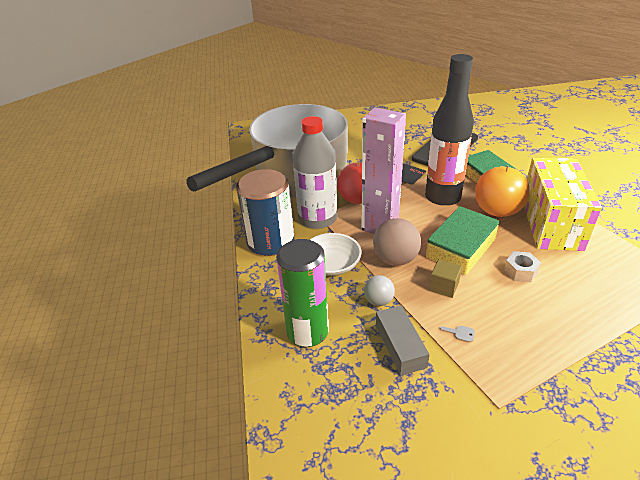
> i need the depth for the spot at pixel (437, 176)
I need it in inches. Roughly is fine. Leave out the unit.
31
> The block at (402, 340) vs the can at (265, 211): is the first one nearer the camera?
yes
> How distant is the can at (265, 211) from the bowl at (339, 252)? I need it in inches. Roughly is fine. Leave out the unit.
5
